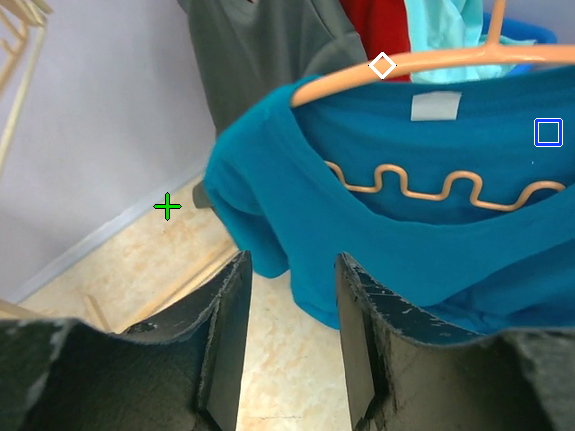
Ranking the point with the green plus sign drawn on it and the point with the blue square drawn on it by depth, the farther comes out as the point with the green plus sign drawn on it.
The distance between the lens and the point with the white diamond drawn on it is 17.3 centimeters.
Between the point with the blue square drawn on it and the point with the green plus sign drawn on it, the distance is 71.3 centimeters.
